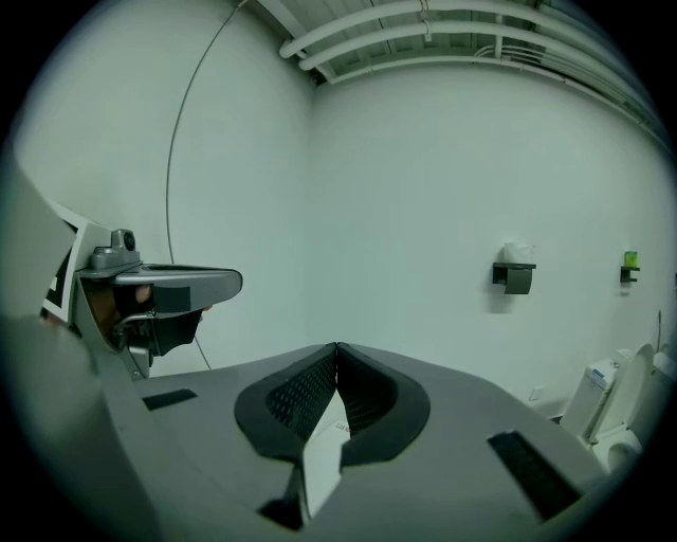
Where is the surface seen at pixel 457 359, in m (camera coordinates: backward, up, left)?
(-0.659, -0.487, -0.623)

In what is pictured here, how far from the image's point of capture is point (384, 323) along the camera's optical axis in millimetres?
836

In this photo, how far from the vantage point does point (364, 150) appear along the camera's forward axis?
0.838 m

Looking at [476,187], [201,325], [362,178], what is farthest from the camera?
[362,178]

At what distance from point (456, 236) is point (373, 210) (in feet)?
1.458

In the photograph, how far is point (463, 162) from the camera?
60.9 centimetres

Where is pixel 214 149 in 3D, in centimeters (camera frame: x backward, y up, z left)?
(-45.2, 46.4, 49.4)

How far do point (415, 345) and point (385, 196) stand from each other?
82.1cm

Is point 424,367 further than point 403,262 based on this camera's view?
No

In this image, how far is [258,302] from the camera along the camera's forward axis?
0.694m

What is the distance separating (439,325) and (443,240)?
0.425 metres

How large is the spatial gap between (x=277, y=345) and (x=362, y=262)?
2.146 ft

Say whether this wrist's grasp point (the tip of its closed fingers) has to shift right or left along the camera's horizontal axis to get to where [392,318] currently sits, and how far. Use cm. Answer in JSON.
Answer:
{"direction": "right", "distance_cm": 29.8}

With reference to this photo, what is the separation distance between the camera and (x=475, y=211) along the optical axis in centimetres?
61.1

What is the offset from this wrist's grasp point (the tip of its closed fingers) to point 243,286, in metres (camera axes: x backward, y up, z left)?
(-0.518, -0.031, 0.400)

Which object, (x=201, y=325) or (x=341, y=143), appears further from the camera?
(x=341, y=143)

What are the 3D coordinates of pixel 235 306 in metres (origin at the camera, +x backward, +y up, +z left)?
(-0.588, -0.165, 0.430)

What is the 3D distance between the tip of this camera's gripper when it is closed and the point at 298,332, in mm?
951

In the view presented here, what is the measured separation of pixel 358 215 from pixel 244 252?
0.615 meters

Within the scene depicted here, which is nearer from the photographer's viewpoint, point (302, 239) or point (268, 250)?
point (268, 250)

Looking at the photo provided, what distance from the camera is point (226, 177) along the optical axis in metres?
0.526

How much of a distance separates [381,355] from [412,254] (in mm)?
764

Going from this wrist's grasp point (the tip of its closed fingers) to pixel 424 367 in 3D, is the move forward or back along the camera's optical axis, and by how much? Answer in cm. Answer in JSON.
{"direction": "back", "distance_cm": 3.8}

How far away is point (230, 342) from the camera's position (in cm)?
54.9

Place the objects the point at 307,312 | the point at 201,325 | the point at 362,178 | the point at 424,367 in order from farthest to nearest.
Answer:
the point at 307,312 > the point at 362,178 > the point at 201,325 > the point at 424,367

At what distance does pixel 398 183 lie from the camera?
2.530 ft

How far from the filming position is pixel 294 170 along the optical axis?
0.895 meters
